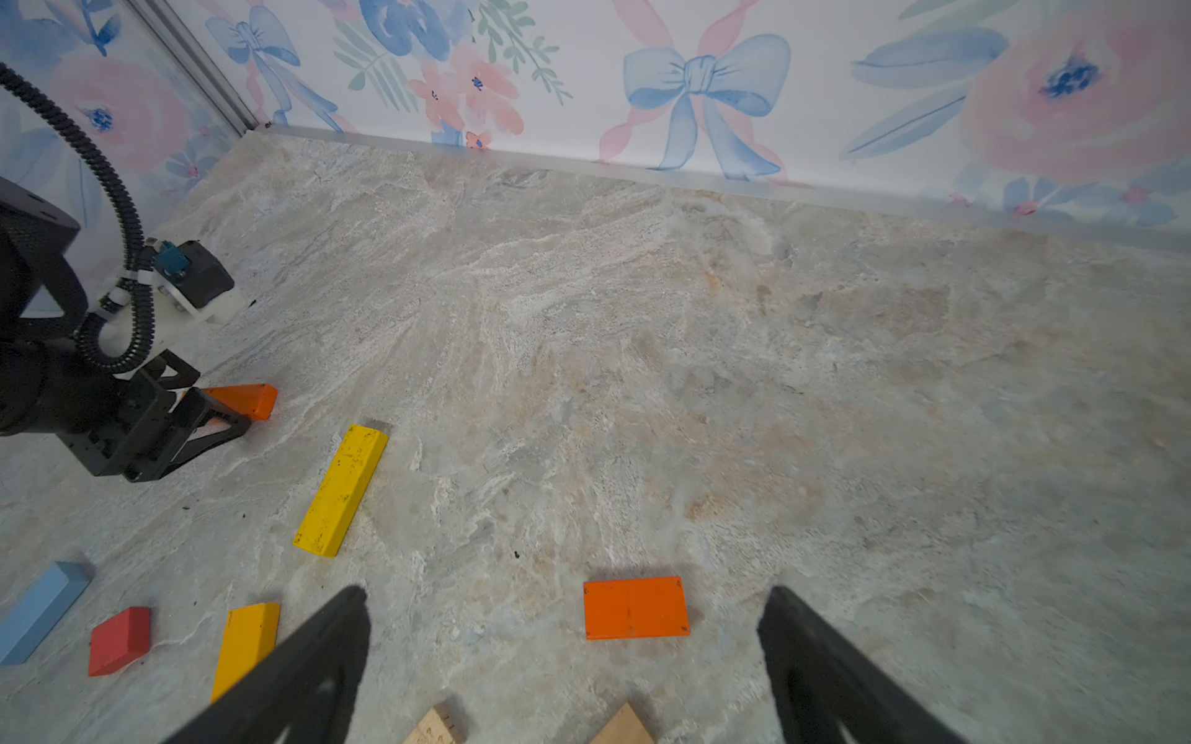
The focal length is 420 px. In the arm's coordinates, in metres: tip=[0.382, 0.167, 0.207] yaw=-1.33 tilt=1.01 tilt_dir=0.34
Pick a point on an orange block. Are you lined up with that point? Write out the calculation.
Orange block: at (639, 608)
Where the gripper would land if lowered straight down: (616, 629)
Offset right in the image ≈ 0.014 m
Offset up in the image ≈ 0.011 m
Image right, in the arm's axes = (cos(yaw), sin(yaw)) = (cos(-1.33), sin(-1.33)) = (0.238, -0.971)
Image up, in the arm's axes = (-sin(yaw), cos(yaw)) = (0.971, 0.238)
Move = offset right × image right + offset up × image up = 0.014 × (0.238, -0.971) + 0.011 × (0.971, 0.238) = (0.014, -0.011) m
Goal = tip + move = (0.382, 0.167) + (0.014, -0.011) = (0.396, 0.156) m
Distance to move = √(0.014² + (-0.011)²) = 0.018 m
Lined up (within 0.02 m)? 0.018 < 0.02, so yes
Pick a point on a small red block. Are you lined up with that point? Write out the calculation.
Small red block: at (121, 637)
Where the gripper would land if lowered straight down: (616, 629)
Offset right in the image ≈ -0.348 m
Offset up in the image ≈ -0.006 m
Image right, in the arm's axes = (cos(yaw), sin(yaw)) = (cos(-1.33), sin(-1.33)) = (0.238, -0.971)
Image up, in the arm's axes = (-sin(yaw), cos(yaw)) = (0.971, 0.238)
Move = offset right × image right + offset up × image up = -0.348 × (0.238, -0.971) + (-0.006) × (0.971, 0.238) = (-0.089, 0.336) m
Goal = tip + move = (0.382, 0.167) + (-0.089, 0.336) = (0.293, 0.503) m
Distance to move = √((-0.089)² + 0.336²) = 0.348 m
Lined up (within 0.02 m)? 0.348 ≥ 0.02, so no
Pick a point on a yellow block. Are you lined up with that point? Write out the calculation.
Yellow block: at (349, 473)
Where the gripper would land if lowered straight down: (616, 629)
Offset right in the image ≈ -0.199 m
Offset up in the image ≈ 0.096 m
Image right, in the arm's axes = (cos(yaw), sin(yaw)) = (cos(-1.33), sin(-1.33)) = (0.238, -0.971)
Image up, in the arm's axes = (-sin(yaw), cos(yaw)) = (0.971, 0.238)
Move = offset right × image right + offset up × image up = -0.199 × (0.238, -0.971) + 0.096 × (0.971, 0.238) = (0.046, 0.216) m
Goal = tip + move = (0.382, 0.167) + (0.046, 0.216) = (0.428, 0.383) m
Distance to move = √(0.046² + 0.216²) = 0.221 m
Lined up (within 0.02 m)? 0.221 ≥ 0.02, so no
